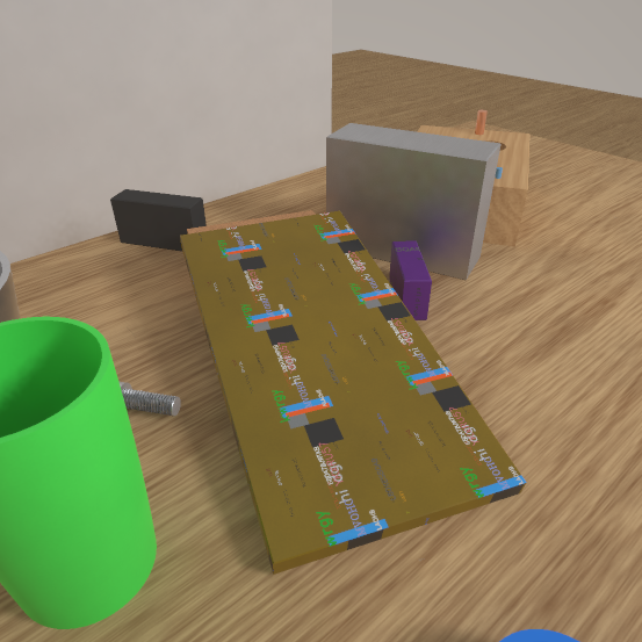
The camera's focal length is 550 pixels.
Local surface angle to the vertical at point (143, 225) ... 0 degrees
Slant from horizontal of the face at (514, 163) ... 0 degrees
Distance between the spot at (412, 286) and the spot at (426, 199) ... 72 mm
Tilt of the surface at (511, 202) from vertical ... 0 degrees
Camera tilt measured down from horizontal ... 35 degrees
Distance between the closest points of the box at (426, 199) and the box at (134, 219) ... 93 mm
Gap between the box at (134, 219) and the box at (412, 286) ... 147 mm
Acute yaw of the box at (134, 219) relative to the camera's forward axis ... 73 degrees
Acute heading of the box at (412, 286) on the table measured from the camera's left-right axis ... 88 degrees
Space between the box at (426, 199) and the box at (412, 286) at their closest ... 14 mm
